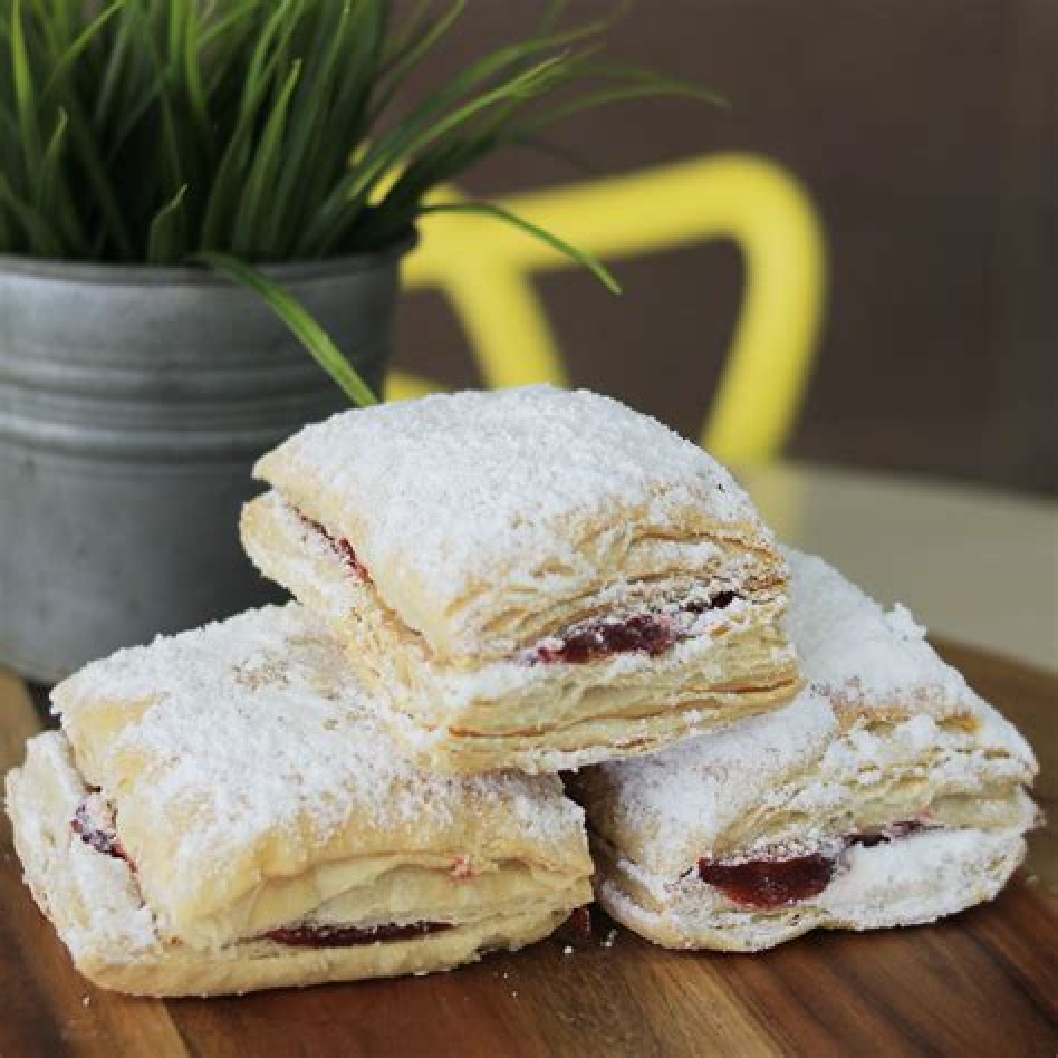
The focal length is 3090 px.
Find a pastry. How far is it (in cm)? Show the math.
Location: (530, 574)
Edges: (257, 498), (789, 650)
Apparent size = √((789 − 257)² + (650 − 498)²) = 553 px
Actual size ≈ 8.5 cm
Depth = focal length × actual size / apparent size = 3090 × 8.5 / 553 = 47.5 cm
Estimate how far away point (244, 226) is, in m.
0.555
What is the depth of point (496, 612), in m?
0.458
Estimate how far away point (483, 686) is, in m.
0.457
